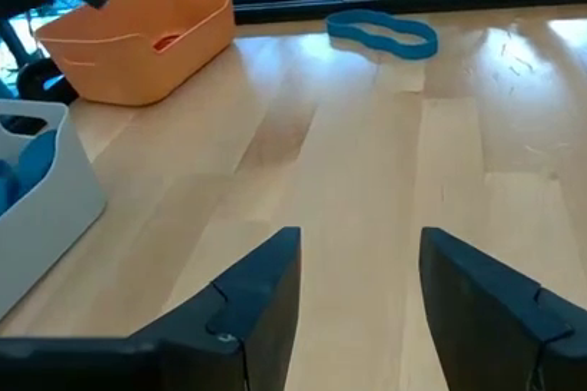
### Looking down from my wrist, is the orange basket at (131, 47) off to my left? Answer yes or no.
Yes

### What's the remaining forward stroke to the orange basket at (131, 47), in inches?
13.4

